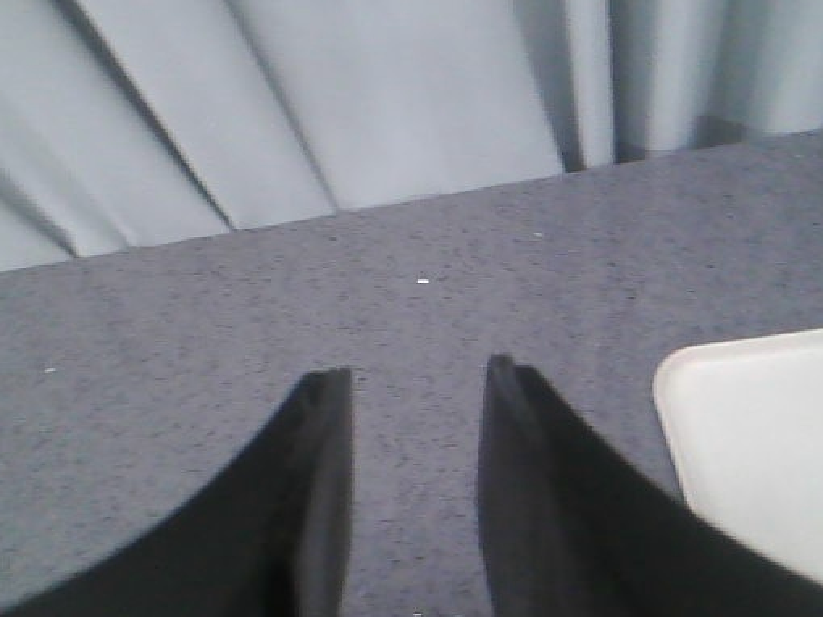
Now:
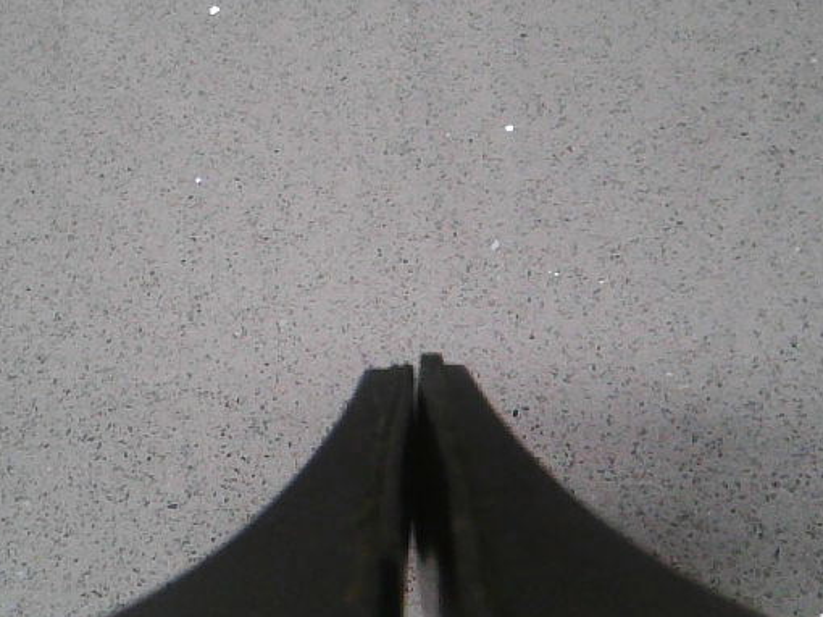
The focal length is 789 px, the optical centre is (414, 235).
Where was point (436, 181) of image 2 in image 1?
hidden
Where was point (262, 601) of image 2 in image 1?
on the gripper
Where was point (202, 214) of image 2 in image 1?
hidden
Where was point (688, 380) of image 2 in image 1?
out of view
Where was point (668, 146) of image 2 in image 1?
hidden
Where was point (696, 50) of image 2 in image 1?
hidden
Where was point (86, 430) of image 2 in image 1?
out of view
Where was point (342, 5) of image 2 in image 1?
[196, 356]
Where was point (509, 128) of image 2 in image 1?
hidden
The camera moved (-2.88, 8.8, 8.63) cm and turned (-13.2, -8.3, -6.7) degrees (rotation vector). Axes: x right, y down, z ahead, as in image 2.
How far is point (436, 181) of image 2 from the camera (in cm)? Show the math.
Match in image 1: hidden, so can't triangulate
Depth ≈ 44.2 cm
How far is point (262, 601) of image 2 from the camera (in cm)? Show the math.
Match in image 1: it moves with the camera, so can't triangulate
Depth ≈ 6.4 cm
